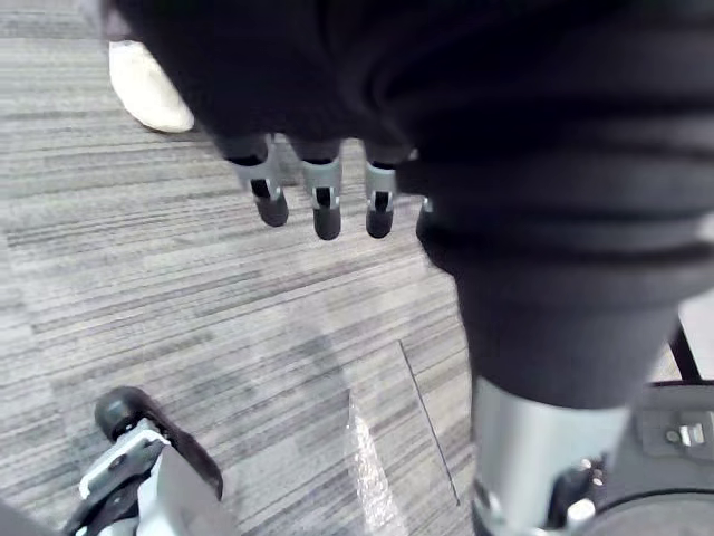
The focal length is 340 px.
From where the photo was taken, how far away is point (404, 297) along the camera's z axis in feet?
2.093

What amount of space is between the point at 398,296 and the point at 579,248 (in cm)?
58.4

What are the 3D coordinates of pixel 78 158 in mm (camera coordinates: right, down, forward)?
(-382, -156, 447)

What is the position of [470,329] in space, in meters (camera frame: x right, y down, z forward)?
(0.021, 0.011, 0.067)

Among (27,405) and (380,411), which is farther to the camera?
(380,411)

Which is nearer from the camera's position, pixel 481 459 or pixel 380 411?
pixel 481 459

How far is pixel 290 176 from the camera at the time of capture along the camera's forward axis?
579 mm

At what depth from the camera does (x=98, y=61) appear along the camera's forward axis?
0.476 metres

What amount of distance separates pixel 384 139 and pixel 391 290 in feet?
1.777

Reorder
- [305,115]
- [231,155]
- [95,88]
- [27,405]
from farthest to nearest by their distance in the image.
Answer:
1. [95,88]
2. [27,405]
3. [231,155]
4. [305,115]

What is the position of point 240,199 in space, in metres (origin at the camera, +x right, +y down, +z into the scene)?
(-0.199, -0.121, 0.532)

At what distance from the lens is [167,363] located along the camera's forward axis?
44.7 cm

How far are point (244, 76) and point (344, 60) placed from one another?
0.027 m

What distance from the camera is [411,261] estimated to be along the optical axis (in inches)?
26.06

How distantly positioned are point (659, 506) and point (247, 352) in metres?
0.464

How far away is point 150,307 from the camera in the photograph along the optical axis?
0.450m

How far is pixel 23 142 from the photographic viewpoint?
1.388 feet

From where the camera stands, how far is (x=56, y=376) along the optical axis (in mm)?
397

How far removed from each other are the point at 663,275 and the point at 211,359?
1.668 ft

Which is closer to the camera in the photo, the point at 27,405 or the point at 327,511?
the point at 27,405

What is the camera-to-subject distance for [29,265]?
1.327 feet

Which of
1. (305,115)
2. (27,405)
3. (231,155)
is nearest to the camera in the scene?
(305,115)

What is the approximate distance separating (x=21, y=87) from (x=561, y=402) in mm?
666
